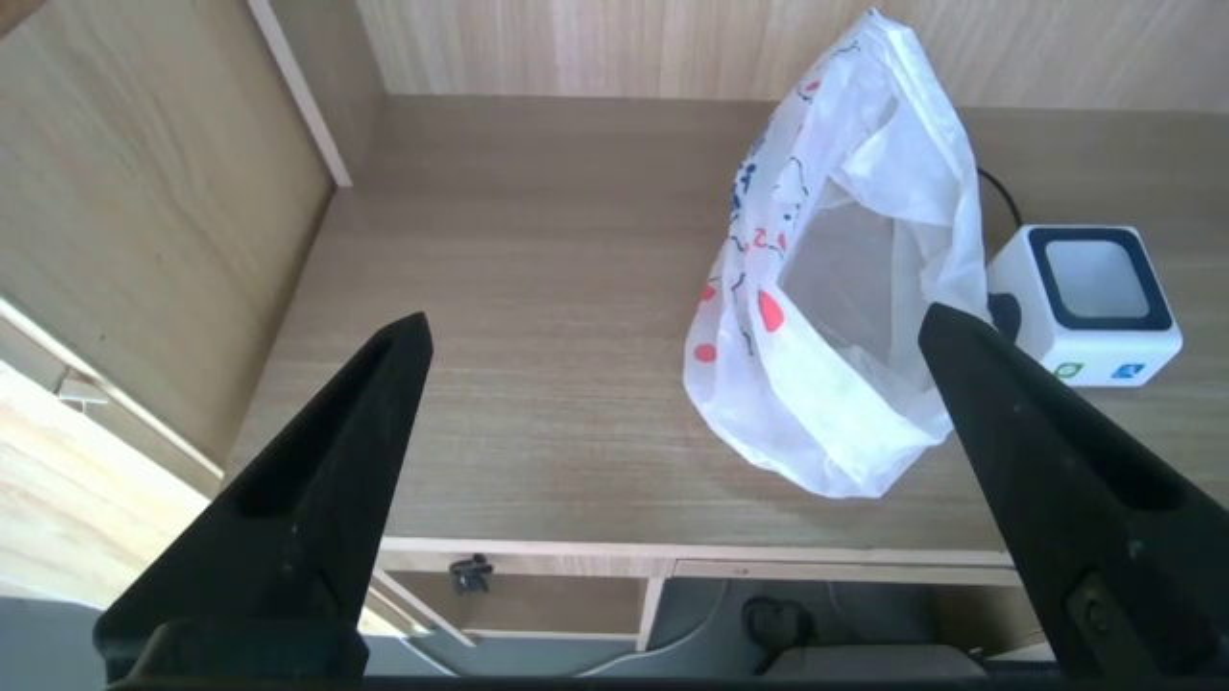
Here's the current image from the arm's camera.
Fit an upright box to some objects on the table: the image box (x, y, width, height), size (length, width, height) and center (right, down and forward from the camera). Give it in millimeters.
1. white plastic bag: [684, 10, 305, 487]; [321, 186, 145]; [168, -66, 445] mm

